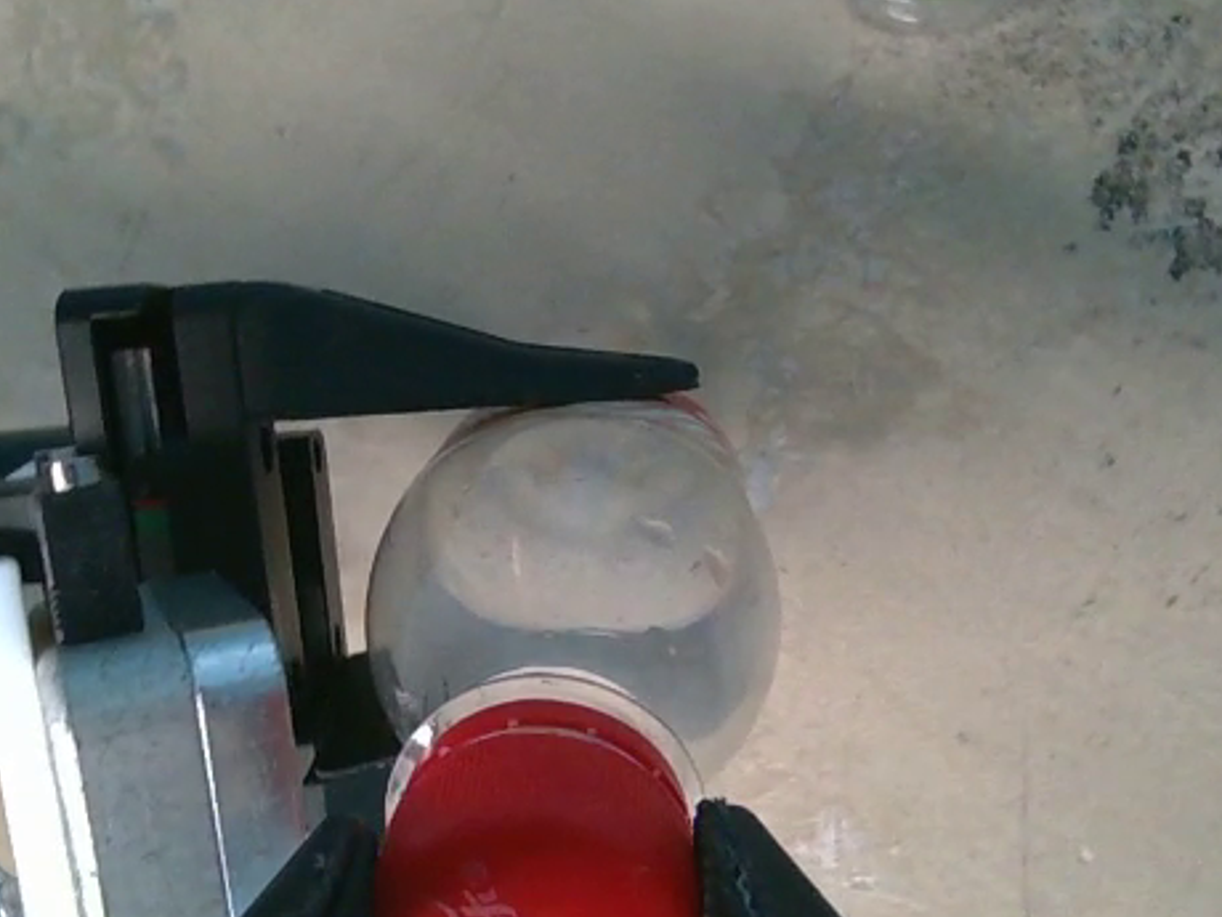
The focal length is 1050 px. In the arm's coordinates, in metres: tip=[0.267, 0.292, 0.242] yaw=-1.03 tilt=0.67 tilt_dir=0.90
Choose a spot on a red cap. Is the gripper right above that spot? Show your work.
Red cap: at (537, 886)
Spot straight below the gripper: (539, 864)
Error right in the image ≈ 0.002 m
Error up in the image ≈ 0.000 m
Image right, in the arm's axes = (cos(yaw), sin(yaw)) = (cos(-1.03), sin(-1.03)) = (0.515, -0.857)
Image up, in the arm's axes = (-sin(yaw), cos(yaw)) = (0.857, 0.515)
Move = error right × image right + error up × image up = 0.002 × (0.515, -0.857) + 0.000 × (0.857, 0.515) = (0.001, -0.002) m
Target = tip + move = (0.267, 0.292) + (0.001, -0.002) = (0.268, 0.290) m
Length of the move = √(0.001² + (-0.002)²) = 0.002 m
Lined up (within 0.02 m)? 0.002 < 0.02, so yes
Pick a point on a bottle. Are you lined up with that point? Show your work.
Bottle: at (572, 620)
Spot straight below the gripper: (539, 864)
Error right in the image ≈ -0.012 m (measured parallel to the ground, though from here the point appears right of the landing spot)
Error up in the image ≈ 0.023 m
Image right, in the arm's axes = (cos(yaw), sin(yaw)) = (cos(-1.03), sin(-1.03)) = (0.515, -0.857)
Image up, in the arm's axes = (-sin(yaw), cos(yaw)) = (0.857, 0.515)
Move = error right × image right + error up × image up = -0.012 × (0.515, -0.857) + 0.023 × (0.857, 0.515) = (0.014, 0.022) m
Target = tip + move = (0.267, 0.292) + (0.014, 0.022) = (0.281, 0.314) m
Length of the move = √(0.014² + 0.022²) = 0.026 m
Lined up (within 0.02 m)? 0.026 ≥ 0.02, so no
